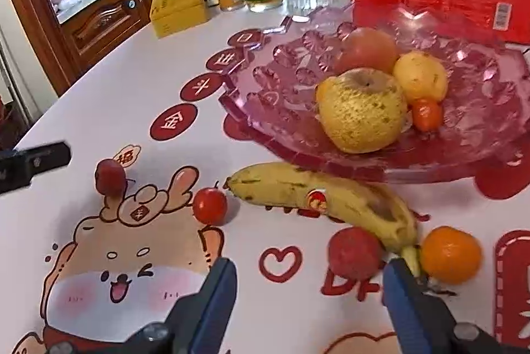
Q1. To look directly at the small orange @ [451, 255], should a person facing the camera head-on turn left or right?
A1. left

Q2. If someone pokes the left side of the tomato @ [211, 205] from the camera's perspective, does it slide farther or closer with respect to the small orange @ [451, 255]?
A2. closer

